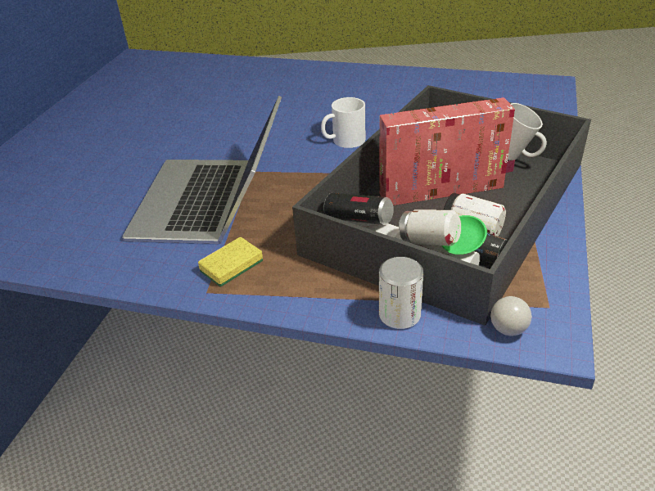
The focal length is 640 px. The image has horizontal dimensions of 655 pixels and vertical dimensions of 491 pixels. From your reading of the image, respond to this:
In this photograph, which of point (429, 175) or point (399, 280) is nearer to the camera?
point (399, 280)

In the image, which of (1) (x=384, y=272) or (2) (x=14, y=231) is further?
(2) (x=14, y=231)

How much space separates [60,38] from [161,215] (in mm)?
846

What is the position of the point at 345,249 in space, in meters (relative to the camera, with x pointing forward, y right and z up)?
(1.197, 0.035, -0.007)

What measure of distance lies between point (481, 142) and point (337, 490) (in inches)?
39.79

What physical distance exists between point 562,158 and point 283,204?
0.601 meters

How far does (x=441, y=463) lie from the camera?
1.779 m

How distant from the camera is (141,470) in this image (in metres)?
1.808

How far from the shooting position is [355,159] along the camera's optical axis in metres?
1.361

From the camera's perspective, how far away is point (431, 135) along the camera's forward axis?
1.310 m

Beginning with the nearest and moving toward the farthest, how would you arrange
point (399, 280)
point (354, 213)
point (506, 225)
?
point (399, 280) < point (354, 213) < point (506, 225)

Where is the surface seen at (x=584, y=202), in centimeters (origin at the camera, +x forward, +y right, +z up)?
(270.7, 109.7, 18.3)

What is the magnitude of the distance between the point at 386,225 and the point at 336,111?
1.506 ft

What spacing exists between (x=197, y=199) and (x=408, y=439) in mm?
943

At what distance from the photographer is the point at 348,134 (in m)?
1.589

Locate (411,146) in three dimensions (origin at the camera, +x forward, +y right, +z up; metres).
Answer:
(1.316, 0.174, 0.206)

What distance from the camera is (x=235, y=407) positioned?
196.5cm

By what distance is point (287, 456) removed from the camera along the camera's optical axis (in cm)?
182.1

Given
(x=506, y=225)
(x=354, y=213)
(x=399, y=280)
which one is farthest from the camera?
(x=506, y=225)

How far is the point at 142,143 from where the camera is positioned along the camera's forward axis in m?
1.683

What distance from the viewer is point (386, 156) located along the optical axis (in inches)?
51.97

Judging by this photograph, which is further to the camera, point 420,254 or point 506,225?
point 506,225

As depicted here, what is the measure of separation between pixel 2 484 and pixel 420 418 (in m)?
1.210
